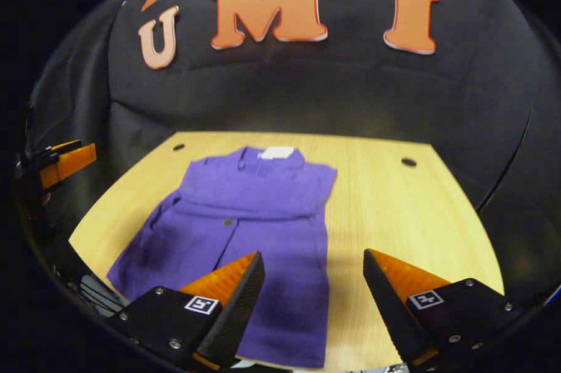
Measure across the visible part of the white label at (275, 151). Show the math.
Actual size ≈ 10.6 cm
Opposite edges: (259, 153), (292, 151)
Size in pixels = √((292 − 259)² + (153 − 151)²) = 33 px
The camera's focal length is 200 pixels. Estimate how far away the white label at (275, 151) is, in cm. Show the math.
Depth = focal length × actual size / size in pixels = 200 × 10.6 / 33 = 64.2 cm
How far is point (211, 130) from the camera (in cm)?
77.1
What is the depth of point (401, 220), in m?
0.37
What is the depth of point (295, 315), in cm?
21.3
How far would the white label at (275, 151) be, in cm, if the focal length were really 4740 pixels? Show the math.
Depth = focal length × actual size / size in pixels = 4740 × 10.6 / 33 = 1522.5 cm
